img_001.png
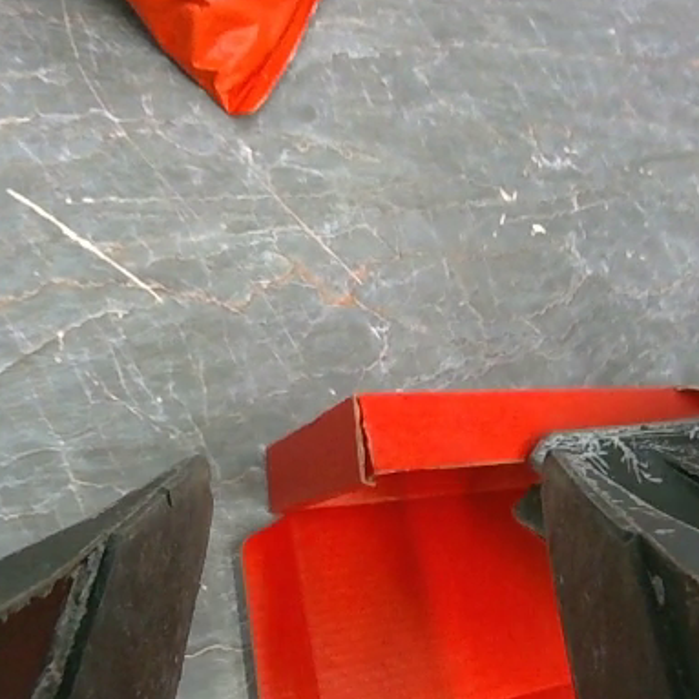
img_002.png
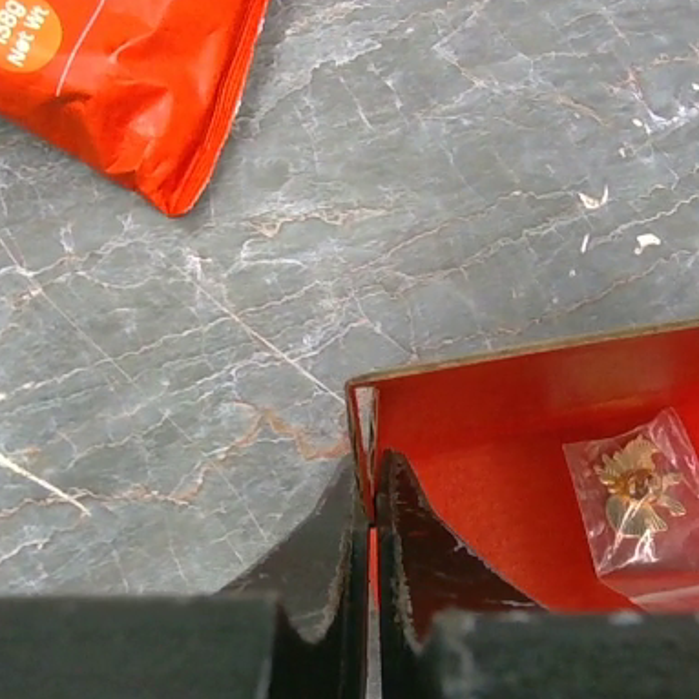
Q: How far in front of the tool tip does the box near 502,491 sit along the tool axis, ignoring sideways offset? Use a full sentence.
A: The remaining forward travel before the fingers are even with the box near 502,491 is 3.2 cm.
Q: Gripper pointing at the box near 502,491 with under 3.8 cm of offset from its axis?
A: no
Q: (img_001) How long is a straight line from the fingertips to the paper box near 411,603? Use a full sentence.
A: The separation between the fingertips and the paper box near 411,603 measures 13.4 cm.
